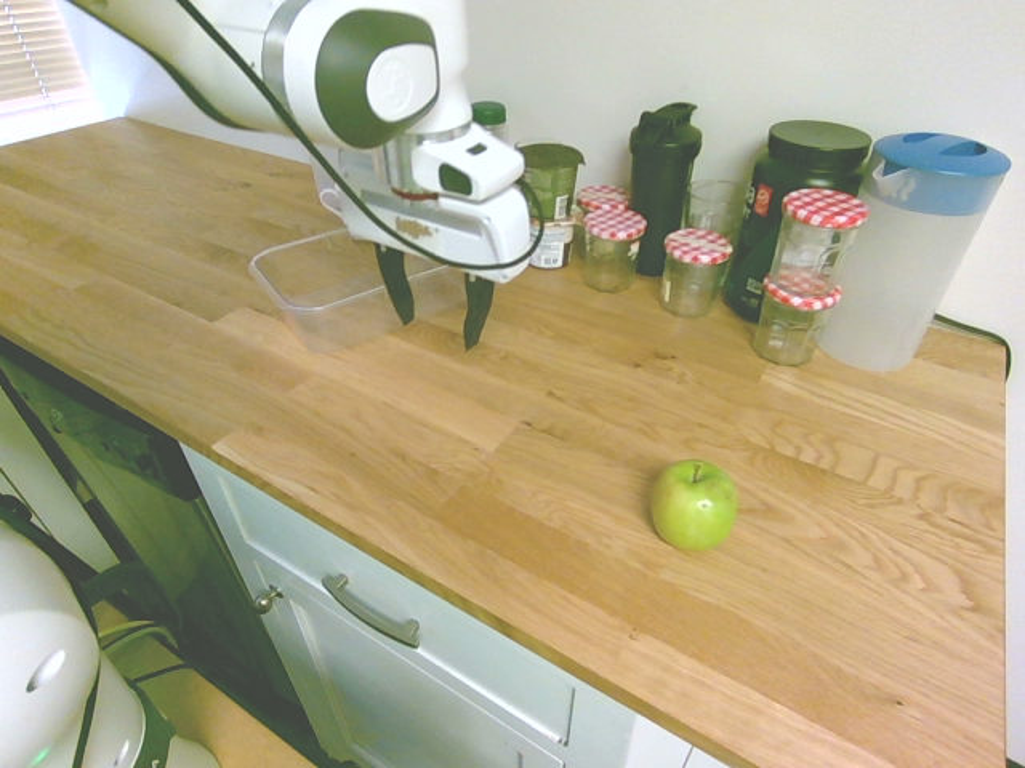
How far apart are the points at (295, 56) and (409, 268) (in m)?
0.272
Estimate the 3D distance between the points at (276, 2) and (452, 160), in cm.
15.5
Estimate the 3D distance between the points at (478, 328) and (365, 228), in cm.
14.6
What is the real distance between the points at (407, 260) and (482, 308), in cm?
9.8
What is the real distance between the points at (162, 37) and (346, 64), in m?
0.124
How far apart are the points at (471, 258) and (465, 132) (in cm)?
10.4
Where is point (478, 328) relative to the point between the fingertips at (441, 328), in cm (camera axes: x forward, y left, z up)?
-3.7, -4.1, -0.3
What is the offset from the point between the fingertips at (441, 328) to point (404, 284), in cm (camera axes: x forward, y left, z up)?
-1.4, 3.6, 4.5
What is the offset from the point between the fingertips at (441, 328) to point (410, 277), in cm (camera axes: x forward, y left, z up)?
-0.9, 3.1, 5.2
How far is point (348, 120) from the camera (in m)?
0.401
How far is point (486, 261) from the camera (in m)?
0.549
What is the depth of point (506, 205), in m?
0.513
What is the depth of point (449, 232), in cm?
55.4
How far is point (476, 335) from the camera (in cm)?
62.7
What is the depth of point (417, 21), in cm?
40.9
